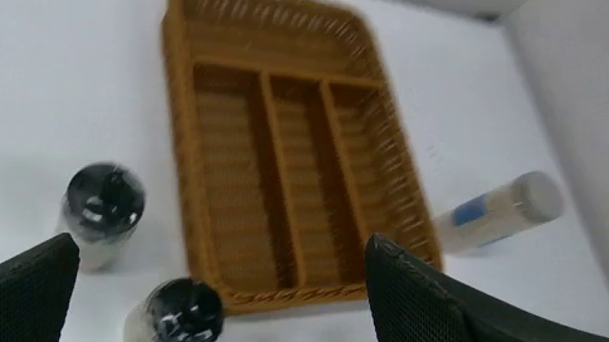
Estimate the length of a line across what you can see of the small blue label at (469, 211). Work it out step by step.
Real size ≈ 4.5 cm
Opposite edges: (452, 218), (484, 205)
Size in pixels = sqrt((484 - 452)^2 + (218 - 205)^2) = 35 px
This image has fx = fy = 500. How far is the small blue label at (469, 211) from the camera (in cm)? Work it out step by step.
Distance = focal length * real size / size in pixels = 500 * 4.5 / 35 = 64.3 cm
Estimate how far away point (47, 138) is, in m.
0.496
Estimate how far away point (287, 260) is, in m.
0.507
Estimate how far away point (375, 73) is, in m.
0.656
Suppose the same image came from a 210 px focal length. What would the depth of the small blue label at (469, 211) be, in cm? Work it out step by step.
Distance = focal length * real size / size in pixels = 210 * 4.5 / 35 = 27.0 cm
